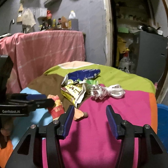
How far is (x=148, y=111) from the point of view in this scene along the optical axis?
133 mm

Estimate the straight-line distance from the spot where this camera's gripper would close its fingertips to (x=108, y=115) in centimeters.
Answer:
3.9

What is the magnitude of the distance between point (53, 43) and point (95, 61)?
493mm

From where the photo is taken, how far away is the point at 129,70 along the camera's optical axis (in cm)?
136.2

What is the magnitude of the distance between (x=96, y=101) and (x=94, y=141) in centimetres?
9.9

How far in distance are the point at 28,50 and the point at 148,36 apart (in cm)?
120.4

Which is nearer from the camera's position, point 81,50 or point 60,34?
point 60,34

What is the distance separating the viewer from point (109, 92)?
19.1 centimetres

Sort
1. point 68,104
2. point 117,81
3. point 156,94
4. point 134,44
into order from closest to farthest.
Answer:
point 68,104
point 117,81
point 156,94
point 134,44

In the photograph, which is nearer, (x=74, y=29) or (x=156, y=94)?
(x=74, y=29)

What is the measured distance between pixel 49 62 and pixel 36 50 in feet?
0.362

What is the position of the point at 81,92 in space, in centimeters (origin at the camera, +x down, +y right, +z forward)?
(2.2, -0.5, 19.9)

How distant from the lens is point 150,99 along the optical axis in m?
0.159

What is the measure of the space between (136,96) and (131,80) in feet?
0.257

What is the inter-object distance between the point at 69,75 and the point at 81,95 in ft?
0.324

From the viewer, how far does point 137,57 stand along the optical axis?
2.948 feet

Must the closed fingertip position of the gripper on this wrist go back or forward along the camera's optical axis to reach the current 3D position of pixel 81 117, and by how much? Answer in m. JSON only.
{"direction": "forward", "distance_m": 0.020}

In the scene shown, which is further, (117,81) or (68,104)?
(117,81)

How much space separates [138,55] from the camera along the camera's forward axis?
0.843 metres

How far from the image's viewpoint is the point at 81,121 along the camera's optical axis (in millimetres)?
145

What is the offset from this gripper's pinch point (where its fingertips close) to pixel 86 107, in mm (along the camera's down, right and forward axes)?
(13, -3, 50)

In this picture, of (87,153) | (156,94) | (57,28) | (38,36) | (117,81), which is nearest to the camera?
(87,153)

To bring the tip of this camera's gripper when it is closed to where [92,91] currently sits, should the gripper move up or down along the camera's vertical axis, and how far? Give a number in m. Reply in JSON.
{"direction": "up", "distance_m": 0.020}

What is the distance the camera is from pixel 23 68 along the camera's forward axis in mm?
270

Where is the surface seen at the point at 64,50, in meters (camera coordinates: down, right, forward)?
(-0.219, -0.132, 0.485)

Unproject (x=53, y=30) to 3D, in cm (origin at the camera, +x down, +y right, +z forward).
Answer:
(-31.7, -18.5, 37.1)

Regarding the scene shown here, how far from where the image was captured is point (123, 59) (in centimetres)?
140.7
